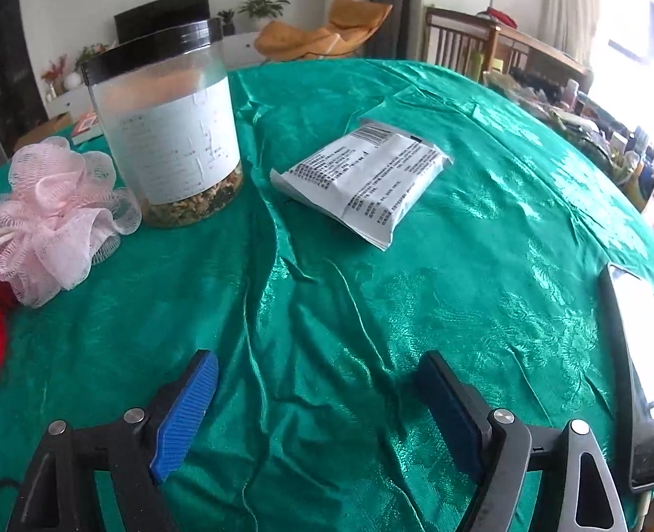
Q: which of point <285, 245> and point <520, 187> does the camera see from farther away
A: point <520, 187>
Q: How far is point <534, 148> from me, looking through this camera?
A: approximately 0.266 metres
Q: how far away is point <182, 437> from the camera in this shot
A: approximately 0.071 metres
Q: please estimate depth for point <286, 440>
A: approximately 0.095 metres
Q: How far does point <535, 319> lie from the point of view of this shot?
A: approximately 0.128 metres
